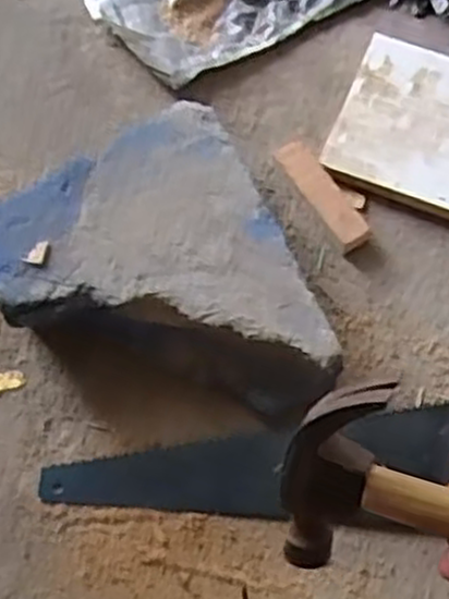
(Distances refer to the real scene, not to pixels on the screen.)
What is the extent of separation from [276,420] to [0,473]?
0.210 m

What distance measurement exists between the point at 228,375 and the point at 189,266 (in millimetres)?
85

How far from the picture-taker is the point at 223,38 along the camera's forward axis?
75.8cm

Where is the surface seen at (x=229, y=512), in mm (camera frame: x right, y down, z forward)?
(3, 157, 599)

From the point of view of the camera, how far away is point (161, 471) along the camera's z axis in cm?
61.5

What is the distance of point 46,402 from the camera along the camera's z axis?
25.37 inches

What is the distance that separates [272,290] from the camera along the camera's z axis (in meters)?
0.593

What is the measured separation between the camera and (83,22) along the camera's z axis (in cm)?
77.5

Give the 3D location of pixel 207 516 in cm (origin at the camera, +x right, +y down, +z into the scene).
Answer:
(-1.3, 16.0, 59.9)

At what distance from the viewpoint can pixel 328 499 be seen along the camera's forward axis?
0.448 meters

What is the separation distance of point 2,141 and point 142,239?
197mm

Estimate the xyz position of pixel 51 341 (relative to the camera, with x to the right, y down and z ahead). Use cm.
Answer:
(-13.1, 3.4, 65.4)

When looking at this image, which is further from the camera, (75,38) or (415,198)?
(75,38)

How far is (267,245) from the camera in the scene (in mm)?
604

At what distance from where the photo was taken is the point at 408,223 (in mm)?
687

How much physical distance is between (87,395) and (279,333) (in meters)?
0.164

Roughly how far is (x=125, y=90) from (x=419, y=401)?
36.0 centimetres

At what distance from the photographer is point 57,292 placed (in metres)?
0.597

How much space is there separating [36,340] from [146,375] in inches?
3.66
